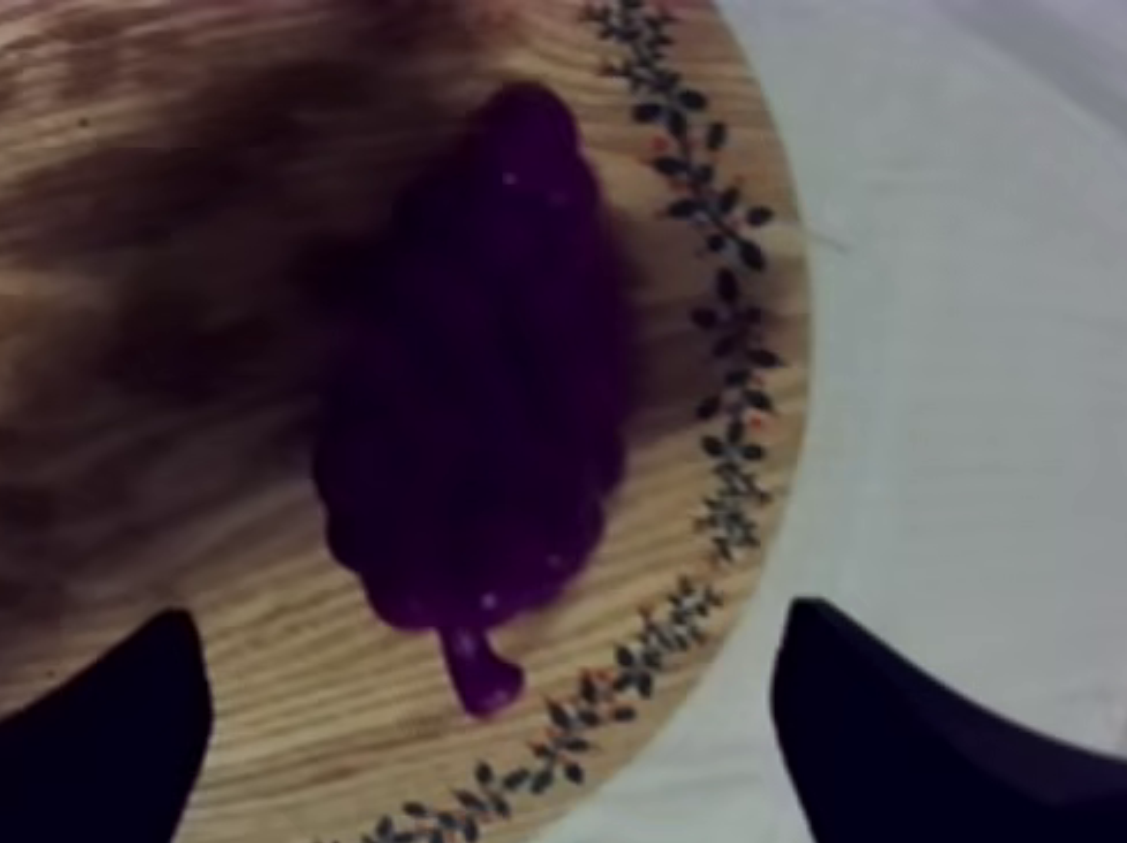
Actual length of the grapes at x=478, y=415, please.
Around 10.6 cm, longest side.

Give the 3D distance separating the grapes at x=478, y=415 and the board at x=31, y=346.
Best guess: 10.3 cm.

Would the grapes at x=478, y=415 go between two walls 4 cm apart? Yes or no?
no

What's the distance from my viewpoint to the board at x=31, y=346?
Approximately 17.7 cm.

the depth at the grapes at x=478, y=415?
Roughly 16.5 cm.

